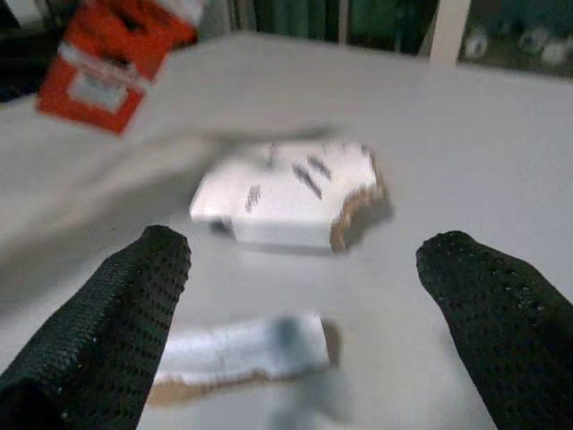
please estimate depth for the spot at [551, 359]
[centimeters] It's about 5.9 centimeters away.
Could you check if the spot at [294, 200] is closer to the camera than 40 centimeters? yes
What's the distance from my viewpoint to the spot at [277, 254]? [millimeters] Approximately 218 millimeters.
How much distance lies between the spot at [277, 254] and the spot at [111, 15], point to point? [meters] Around 0.167 meters, point to point.
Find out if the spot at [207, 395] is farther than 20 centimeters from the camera no
